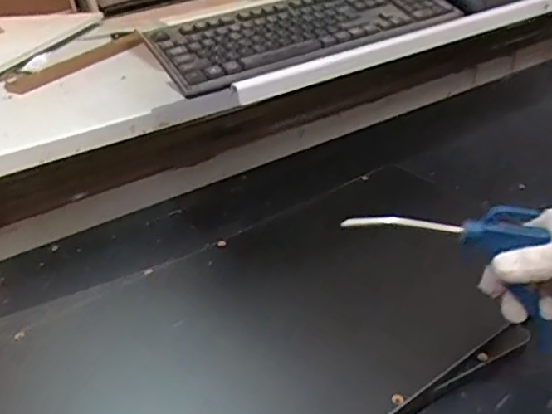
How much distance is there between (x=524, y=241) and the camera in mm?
432

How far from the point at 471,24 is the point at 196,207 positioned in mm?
521

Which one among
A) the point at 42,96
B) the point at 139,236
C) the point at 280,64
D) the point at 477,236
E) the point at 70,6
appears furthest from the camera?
the point at 70,6

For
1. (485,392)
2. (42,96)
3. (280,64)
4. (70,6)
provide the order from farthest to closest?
(70,6) > (42,96) > (280,64) > (485,392)

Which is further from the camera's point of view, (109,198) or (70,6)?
(70,6)

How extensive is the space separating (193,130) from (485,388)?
834 mm

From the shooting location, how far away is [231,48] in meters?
0.666

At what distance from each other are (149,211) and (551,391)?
1.848 feet

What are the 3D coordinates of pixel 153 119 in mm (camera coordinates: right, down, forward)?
(-177, -127, 763)

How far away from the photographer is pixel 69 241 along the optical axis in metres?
0.754

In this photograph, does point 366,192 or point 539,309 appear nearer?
point 539,309

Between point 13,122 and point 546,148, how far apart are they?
995 mm

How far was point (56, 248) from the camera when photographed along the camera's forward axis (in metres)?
0.748

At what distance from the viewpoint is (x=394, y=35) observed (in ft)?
2.487

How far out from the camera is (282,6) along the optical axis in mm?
757

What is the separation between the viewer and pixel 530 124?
1053mm

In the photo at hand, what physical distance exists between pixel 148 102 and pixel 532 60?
5.525ft

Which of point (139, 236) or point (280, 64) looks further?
point (139, 236)

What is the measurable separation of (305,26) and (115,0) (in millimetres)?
1553

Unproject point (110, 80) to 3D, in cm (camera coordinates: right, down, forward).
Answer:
(-27.9, -21.4, 89.0)

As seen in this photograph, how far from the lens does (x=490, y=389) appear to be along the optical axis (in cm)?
48.6

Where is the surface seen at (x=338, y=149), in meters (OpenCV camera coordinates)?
(0.134, -0.123, 1.140)

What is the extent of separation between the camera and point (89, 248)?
728 millimetres
